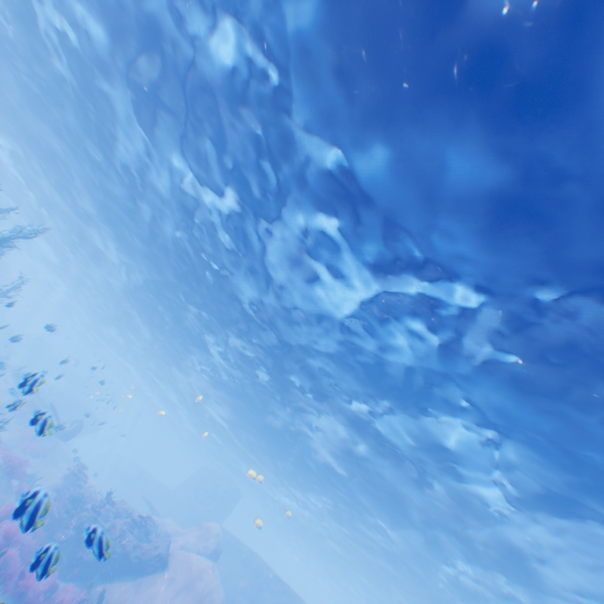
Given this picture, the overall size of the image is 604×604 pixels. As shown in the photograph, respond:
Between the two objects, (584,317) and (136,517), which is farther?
(136,517)

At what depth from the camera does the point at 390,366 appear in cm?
1270

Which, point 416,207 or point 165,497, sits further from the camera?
point 165,497

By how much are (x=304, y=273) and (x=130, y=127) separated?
1062 centimetres

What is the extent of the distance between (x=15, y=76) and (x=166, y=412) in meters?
44.1

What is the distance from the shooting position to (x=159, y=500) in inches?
1400

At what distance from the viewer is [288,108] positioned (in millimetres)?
9086

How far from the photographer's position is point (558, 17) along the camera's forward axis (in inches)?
210

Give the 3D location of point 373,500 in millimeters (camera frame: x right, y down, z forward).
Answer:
(4984, 13896, 21125)

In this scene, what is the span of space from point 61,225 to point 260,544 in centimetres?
7893

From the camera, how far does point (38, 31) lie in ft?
45.9

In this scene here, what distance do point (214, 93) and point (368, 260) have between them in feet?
25.4

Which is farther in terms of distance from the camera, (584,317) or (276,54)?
(276,54)

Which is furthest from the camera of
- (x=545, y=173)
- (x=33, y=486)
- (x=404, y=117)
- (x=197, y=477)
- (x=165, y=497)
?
(x=197, y=477)

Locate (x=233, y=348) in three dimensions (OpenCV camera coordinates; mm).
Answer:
(-4680, 3195, 20656)

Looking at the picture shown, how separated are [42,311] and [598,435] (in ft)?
294

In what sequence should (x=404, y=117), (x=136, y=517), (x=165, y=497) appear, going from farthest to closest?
1. (x=165, y=497)
2. (x=136, y=517)
3. (x=404, y=117)

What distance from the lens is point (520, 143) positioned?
6535mm

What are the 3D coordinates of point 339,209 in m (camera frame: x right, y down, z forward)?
(1.23, -3.05, 10.00)

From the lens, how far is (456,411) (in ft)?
39.2

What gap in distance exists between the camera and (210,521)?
2350cm

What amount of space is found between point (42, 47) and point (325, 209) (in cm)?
1648

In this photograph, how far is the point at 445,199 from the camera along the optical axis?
7.98 meters
